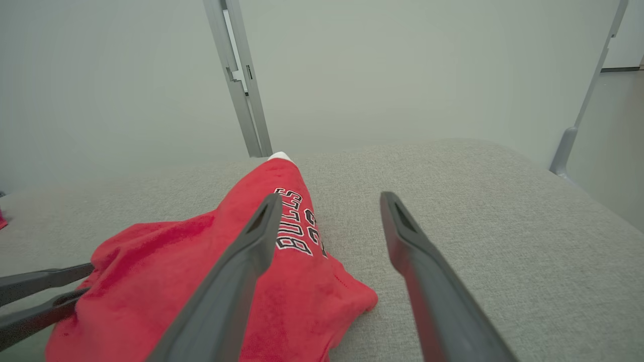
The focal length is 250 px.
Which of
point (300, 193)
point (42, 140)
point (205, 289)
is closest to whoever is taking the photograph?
point (205, 289)

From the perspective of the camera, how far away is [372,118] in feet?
2.349

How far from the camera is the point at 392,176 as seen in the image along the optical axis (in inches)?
13.74

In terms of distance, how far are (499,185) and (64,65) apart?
1.018 metres

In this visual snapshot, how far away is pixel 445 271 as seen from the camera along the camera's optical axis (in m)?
0.070

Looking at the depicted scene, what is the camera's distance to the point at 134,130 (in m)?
0.730

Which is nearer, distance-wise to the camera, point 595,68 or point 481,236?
point 481,236

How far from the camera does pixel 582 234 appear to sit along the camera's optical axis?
233 millimetres

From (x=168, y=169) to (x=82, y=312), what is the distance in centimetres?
33.0

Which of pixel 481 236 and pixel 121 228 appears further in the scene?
pixel 121 228

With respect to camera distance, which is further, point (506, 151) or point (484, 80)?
point (484, 80)

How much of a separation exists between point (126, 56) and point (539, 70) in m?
1.088

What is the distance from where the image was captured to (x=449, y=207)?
28.3 centimetres

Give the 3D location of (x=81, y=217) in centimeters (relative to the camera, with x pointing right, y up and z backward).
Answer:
(-33.7, -5.4, -33.9)

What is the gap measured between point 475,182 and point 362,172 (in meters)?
0.147

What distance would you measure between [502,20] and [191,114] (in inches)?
33.27

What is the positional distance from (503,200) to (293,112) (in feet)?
1.821

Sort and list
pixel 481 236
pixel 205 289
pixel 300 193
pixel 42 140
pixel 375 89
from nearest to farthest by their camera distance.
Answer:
pixel 205 289 → pixel 300 193 → pixel 481 236 → pixel 375 89 → pixel 42 140

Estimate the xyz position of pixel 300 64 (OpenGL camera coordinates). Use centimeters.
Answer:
(-5.5, 29.8, -64.3)

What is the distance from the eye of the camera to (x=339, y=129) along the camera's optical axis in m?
0.732

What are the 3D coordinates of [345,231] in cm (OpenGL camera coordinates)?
(2.5, -5.5, -26.5)

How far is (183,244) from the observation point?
7.87 inches

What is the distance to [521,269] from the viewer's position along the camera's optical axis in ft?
0.683
